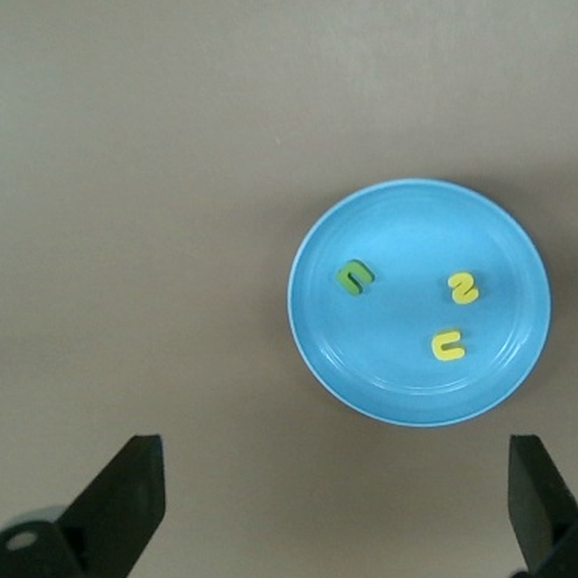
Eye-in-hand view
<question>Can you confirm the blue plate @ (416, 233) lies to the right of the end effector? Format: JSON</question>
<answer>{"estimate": true}</answer>
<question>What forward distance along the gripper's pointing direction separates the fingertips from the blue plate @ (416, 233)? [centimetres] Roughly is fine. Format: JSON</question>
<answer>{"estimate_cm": 29}</answer>
